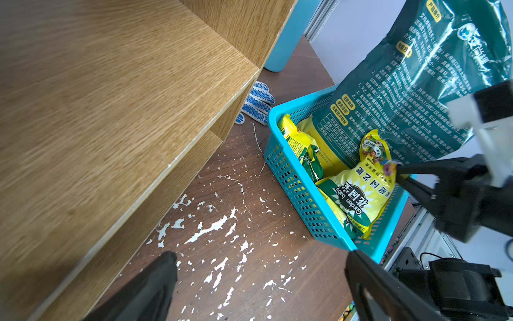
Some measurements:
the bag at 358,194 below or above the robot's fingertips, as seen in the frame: Above
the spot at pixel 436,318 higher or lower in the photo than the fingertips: Lower
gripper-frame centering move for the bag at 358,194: Right by 15.7cm / down by 8.7cm
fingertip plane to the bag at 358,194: 16.5cm
